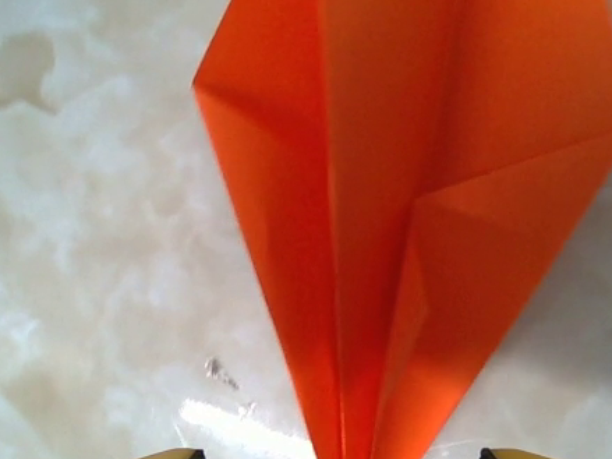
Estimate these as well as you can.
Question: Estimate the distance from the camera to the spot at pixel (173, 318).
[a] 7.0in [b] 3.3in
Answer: a

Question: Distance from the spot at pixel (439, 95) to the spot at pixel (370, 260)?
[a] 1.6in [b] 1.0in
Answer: a

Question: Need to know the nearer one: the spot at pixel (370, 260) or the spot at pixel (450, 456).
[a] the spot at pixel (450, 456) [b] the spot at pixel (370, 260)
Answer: b

